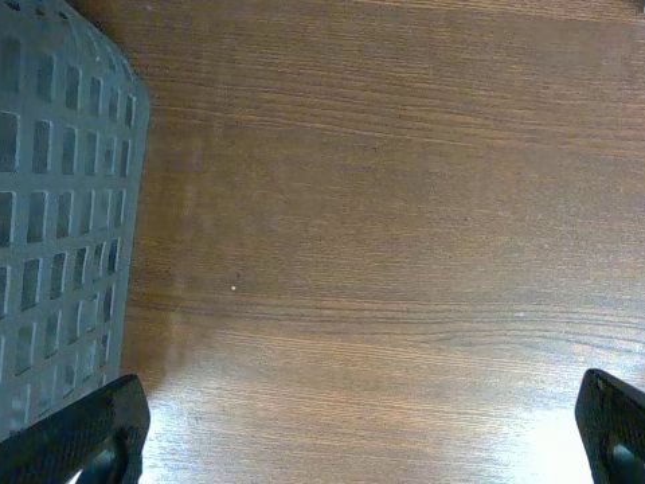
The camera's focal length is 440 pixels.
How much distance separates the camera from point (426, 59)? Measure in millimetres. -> Roughly 345mm from the viewpoint.
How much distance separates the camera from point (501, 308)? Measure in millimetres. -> Roughly 356mm from the viewpoint.
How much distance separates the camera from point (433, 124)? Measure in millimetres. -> Roughly 349mm from the viewpoint.
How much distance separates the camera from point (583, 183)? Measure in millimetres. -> Roughly 338mm from the viewpoint.
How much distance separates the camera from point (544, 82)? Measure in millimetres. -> Roughly 335mm from the viewpoint.
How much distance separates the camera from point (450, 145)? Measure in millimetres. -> Roughly 349mm from the viewpoint.
